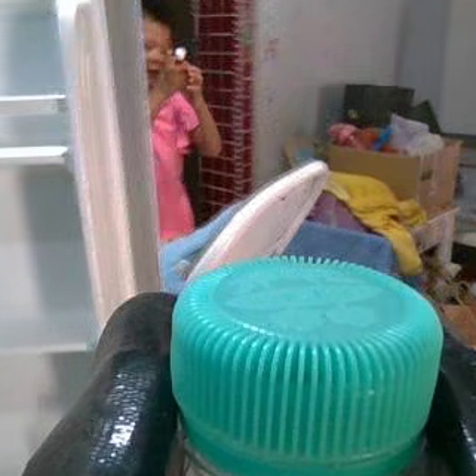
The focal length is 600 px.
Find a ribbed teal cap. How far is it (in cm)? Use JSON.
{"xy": [306, 359], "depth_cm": 6.0}
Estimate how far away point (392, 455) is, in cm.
6.6
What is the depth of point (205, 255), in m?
0.723
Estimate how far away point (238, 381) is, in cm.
6.2
